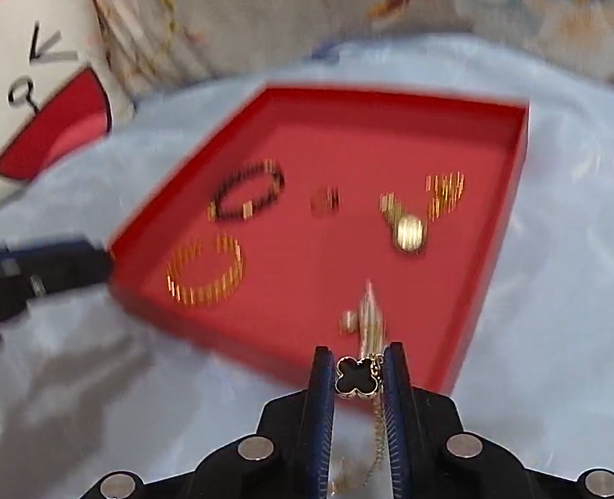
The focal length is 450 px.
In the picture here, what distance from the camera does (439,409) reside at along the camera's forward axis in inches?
3.26

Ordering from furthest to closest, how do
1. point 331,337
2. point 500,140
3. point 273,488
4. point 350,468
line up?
point 500,140, point 331,337, point 350,468, point 273,488

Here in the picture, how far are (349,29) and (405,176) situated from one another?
208 millimetres

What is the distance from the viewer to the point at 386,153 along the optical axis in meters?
0.365

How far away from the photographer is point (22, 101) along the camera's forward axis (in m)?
0.476

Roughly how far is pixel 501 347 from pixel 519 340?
0.039 feet

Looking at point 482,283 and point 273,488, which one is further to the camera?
point 482,283

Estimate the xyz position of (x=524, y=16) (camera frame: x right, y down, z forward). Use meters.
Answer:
(0.193, -0.215, 0.336)

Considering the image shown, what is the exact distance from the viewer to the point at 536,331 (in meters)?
0.231

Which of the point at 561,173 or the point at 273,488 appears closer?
the point at 273,488

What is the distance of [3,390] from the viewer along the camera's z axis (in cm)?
27.6

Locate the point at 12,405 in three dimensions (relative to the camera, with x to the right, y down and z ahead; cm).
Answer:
(-22.0, 11.2, 26.5)

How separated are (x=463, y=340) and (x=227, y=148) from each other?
0.265 metres

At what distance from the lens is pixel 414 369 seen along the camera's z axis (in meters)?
0.234

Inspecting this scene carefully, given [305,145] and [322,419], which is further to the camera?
[305,145]

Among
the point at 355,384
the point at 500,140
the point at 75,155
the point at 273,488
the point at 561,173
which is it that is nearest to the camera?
the point at 273,488

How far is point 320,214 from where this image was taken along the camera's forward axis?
33.6cm

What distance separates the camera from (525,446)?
0.614 ft

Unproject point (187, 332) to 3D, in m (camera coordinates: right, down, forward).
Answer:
(-0.073, 0.050, 0.263)

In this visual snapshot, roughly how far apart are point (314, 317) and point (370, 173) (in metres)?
0.137

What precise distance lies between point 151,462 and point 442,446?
0.208 metres

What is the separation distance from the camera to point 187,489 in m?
0.066

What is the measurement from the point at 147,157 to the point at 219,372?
0.975 feet
